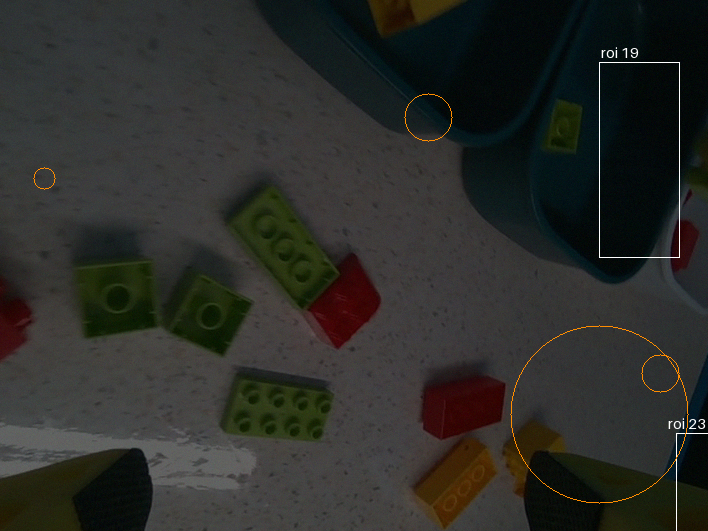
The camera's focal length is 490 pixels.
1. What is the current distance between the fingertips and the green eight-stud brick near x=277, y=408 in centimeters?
18.6
